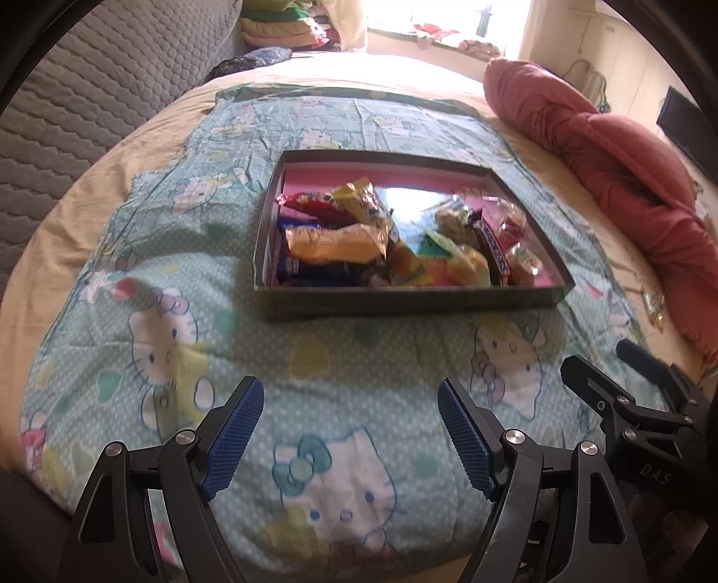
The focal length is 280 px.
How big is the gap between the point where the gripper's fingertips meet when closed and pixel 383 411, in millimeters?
55

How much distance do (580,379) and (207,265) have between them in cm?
28.9

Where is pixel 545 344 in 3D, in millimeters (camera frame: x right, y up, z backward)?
(178, -34, -211)

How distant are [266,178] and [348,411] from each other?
285mm

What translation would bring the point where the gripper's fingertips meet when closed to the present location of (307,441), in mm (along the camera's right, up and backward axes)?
(-27, -44, -19)

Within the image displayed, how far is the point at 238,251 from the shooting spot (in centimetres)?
23.7

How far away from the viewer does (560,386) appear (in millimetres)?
187

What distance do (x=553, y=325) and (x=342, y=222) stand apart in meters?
0.230

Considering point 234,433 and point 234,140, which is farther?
point 234,140

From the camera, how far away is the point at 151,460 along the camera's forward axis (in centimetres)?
5.8

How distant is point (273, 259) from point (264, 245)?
0.63 inches

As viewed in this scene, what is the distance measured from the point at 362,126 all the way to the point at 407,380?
0.443 meters

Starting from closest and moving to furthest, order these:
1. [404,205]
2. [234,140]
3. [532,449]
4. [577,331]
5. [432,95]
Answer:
[532,449] → [577,331] → [404,205] → [234,140] → [432,95]

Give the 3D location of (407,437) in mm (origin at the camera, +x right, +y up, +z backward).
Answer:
(34, -82, -161)

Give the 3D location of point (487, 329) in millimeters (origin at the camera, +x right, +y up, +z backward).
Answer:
(112, -19, -214)

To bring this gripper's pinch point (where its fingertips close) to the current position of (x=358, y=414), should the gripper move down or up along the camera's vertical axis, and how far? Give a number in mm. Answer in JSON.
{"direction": "down", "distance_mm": 33}

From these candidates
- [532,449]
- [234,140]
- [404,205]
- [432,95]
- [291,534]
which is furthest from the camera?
[432,95]

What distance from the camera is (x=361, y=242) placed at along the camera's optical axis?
0.187 metres

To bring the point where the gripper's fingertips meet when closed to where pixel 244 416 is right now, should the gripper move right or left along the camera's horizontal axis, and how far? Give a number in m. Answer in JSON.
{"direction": "left", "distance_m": 0.040}

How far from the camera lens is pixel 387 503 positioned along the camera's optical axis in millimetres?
132

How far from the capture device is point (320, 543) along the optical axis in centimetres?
11.6

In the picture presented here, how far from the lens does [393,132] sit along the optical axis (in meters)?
0.421

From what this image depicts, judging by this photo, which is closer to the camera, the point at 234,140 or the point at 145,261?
the point at 145,261

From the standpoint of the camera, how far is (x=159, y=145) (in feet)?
1.115

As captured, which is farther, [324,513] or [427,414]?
[427,414]

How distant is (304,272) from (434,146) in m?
0.379

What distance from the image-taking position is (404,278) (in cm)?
21.5
